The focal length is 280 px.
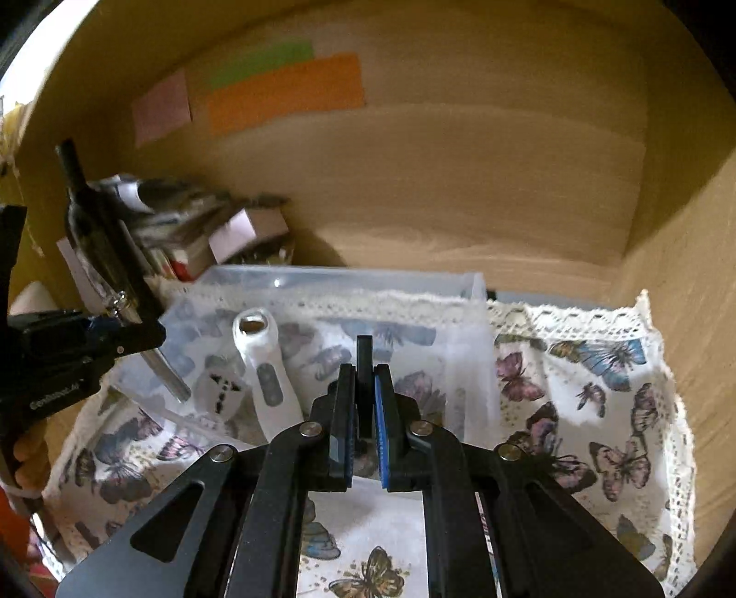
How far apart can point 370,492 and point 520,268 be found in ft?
0.926

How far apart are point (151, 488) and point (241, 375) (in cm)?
14.0

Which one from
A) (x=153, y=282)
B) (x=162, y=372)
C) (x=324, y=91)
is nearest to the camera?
(x=162, y=372)

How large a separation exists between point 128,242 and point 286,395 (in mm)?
275

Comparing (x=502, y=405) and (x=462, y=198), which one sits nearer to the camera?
(x=502, y=405)

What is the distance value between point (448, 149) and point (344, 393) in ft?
0.825

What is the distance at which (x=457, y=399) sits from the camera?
0.202m

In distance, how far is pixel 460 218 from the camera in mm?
284

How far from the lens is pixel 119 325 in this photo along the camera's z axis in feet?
0.441

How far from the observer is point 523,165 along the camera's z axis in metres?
0.225

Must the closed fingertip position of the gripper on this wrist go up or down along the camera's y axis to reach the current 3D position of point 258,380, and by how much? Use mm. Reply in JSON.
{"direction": "down", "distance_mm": 23}

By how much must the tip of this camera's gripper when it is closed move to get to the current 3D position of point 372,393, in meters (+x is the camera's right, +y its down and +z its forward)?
(0.004, -0.001, -0.020)

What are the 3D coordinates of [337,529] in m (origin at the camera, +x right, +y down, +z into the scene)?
(-0.014, 0.139, 0.135)

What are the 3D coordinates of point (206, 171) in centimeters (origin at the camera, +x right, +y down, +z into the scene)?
(-21.3, -18.5, 31.9)

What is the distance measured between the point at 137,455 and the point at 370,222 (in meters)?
0.346

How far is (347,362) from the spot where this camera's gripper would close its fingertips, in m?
0.117

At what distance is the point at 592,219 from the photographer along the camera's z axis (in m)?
0.227

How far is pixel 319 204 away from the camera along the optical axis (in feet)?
1.041

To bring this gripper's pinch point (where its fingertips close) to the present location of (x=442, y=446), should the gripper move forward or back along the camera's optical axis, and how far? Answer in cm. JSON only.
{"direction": "back", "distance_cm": 6.1}

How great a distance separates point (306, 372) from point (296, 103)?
275 mm

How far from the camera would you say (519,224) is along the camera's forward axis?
26.5 cm

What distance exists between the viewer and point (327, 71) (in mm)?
212

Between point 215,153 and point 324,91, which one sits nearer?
point 324,91

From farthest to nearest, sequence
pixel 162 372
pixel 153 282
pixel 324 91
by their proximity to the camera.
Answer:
pixel 153 282 → pixel 324 91 → pixel 162 372

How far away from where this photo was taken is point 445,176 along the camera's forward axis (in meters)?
0.260

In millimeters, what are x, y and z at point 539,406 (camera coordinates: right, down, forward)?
(140, 79, 180)

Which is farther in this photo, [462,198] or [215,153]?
[215,153]
